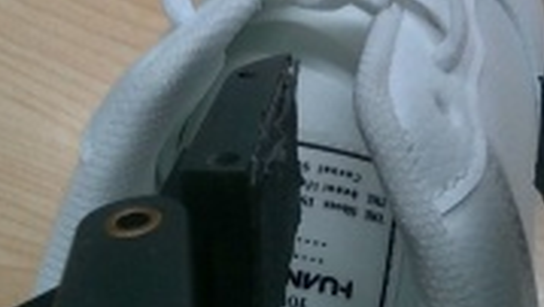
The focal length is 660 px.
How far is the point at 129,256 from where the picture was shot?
0.067 meters

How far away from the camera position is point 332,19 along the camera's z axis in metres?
0.126

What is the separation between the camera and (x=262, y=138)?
80mm

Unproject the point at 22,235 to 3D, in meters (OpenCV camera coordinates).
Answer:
(-0.075, 0.024, 0.219)

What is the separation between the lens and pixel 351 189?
0.377 ft

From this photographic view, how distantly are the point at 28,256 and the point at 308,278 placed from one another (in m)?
0.132

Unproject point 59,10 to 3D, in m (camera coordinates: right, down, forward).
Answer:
(-0.081, -0.056, 0.264)

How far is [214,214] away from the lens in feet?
0.244

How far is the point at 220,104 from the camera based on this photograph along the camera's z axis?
0.289 ft

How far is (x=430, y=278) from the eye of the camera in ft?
0.276

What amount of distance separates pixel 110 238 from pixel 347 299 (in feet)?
0.160

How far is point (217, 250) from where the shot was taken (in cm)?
7.6

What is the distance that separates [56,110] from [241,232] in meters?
0.182

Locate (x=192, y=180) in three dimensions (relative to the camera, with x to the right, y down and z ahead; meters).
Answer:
(-0.008, 0.003, 0.074)

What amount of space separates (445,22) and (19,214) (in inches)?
6.16

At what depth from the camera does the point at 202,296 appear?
7.6 centimetres
